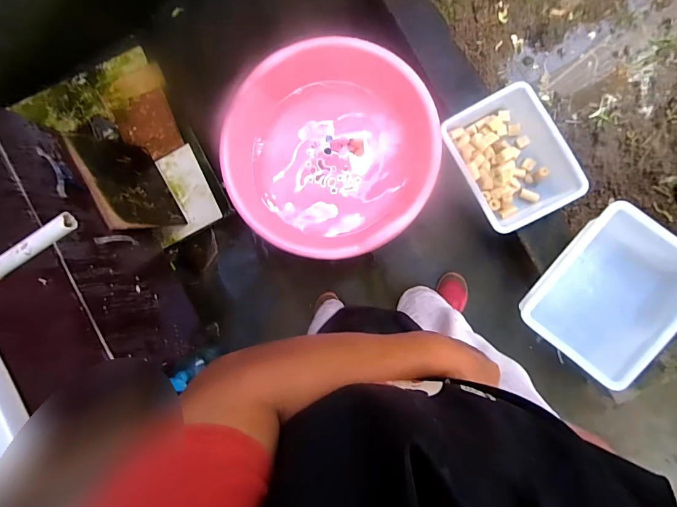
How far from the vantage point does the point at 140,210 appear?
101.2 centimetres

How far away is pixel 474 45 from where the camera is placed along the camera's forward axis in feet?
3.882

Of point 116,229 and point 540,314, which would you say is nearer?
point 116,229

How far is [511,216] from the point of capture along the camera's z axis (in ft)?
3.274

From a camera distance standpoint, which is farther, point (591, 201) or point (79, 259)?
point (591, 201)

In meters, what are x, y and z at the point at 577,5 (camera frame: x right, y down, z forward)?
(0.721, -0.758, 1.142)

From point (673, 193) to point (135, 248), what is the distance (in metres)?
1.533

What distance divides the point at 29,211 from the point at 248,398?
719 millimetres

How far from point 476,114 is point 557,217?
1.143ft

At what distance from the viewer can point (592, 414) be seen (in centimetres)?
117.5

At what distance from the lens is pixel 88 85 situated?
4.166 feet

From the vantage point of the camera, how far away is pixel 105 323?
706mm

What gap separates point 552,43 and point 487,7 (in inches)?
9.10

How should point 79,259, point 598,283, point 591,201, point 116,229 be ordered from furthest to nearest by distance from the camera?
point 591,201, point 598,283, point 116,229, point 79,259

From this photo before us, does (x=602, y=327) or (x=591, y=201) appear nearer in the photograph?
(x=602, y=327)

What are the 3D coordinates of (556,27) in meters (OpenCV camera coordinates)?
(0.662, -0.696, 1.153)

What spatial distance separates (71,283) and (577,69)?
1.470 m

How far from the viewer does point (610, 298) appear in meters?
1.010

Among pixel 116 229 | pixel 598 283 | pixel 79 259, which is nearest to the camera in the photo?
pixel 79 259

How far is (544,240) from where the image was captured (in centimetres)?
102.2

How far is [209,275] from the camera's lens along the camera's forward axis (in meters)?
1.261

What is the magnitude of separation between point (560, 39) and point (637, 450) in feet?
4.069

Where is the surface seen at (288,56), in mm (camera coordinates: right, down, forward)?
(-140, -541, 979)
